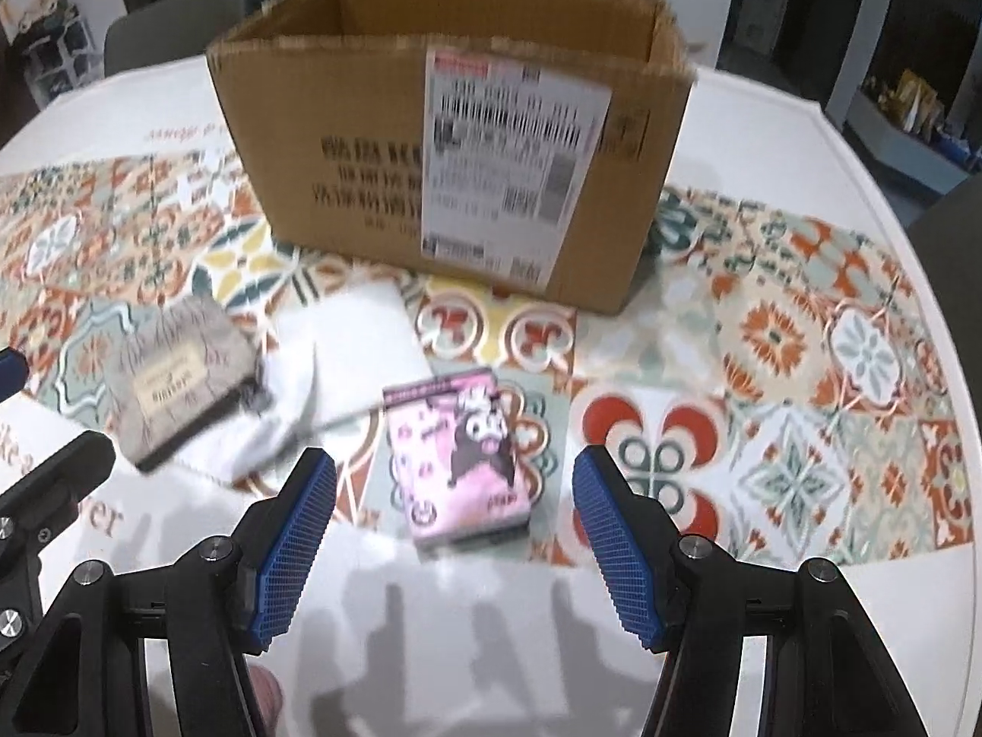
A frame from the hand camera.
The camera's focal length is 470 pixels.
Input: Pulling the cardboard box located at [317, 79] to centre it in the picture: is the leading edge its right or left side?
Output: right
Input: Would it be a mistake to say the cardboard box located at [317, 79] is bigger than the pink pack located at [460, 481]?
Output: no
